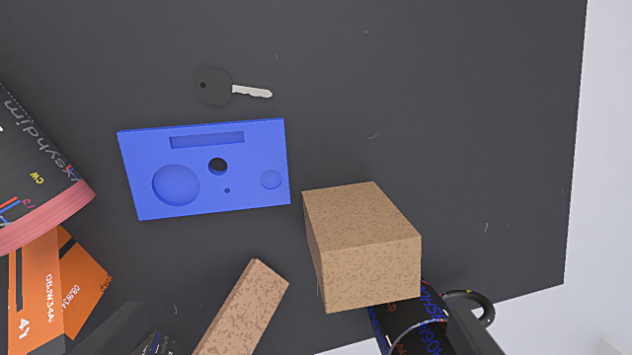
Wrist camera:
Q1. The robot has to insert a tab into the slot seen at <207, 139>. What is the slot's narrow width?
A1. Approximately 0.9 centimetres

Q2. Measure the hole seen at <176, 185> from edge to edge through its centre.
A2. Approximately 3.6 centimetres

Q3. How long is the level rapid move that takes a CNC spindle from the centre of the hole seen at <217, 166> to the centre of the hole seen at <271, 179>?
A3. Approximately 4.3 centimetres

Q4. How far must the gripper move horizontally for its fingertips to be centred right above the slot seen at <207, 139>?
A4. Approximately 5.0 centimetres

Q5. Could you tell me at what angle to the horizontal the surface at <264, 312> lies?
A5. Approximately 42°

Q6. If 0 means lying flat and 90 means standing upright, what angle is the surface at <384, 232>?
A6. Approximately 90°

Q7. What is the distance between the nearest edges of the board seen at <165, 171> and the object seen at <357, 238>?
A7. Approximately 1.1 centimetres

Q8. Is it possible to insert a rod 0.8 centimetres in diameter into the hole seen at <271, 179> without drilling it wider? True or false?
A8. True

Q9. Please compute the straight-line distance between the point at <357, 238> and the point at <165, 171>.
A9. Approximately 16.1 centimetres

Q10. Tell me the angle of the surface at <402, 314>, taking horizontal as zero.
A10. Approximately 89°

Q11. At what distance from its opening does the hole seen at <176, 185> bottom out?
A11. Approximately 0.7 centimetres

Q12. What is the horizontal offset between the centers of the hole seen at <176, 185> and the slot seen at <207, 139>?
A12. Approximately 4.5 centimetres

